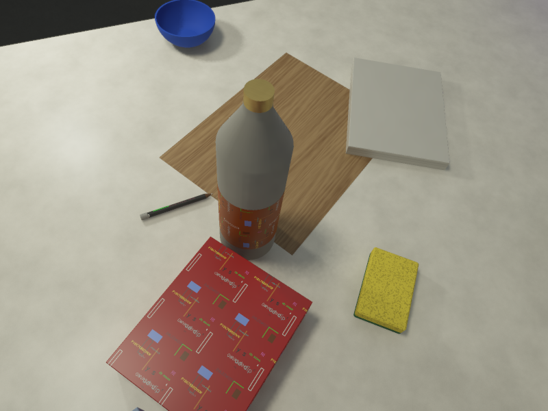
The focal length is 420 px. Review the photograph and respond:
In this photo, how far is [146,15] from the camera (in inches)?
75.12

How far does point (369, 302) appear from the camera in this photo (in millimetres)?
607

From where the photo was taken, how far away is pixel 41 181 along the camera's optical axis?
68.7 cm

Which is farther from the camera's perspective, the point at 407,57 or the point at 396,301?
the point at 407,57

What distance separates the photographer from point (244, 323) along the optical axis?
1.778 feet

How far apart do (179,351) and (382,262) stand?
0.321 metres

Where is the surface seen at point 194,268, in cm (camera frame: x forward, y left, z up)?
(57.4, 10.9, -8.7)

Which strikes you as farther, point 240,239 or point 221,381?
point 240,239

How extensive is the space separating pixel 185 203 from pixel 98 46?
427mm

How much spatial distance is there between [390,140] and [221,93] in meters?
0.337

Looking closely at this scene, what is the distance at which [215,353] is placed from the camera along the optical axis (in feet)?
1.706

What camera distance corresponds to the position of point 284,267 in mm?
649

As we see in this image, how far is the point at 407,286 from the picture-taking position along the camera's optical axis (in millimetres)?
625

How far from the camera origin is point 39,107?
2.512 ft

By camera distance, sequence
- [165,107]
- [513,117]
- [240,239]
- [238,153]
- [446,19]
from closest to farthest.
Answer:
[238,153]
[240,239]
[165,107]
[513,117]
[446,19]

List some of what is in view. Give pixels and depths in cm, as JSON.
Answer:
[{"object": "sponge", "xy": [387, 290], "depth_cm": 61.8}, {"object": "bottle", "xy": [252, 172], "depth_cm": 44.9}, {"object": "box", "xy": [212, 334], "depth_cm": 53.1}, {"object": "bowl", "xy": [185, 22], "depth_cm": 90.7}]

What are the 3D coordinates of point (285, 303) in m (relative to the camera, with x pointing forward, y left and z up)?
(0.560, -0.015, -0.131)

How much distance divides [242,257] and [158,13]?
22.57 inches
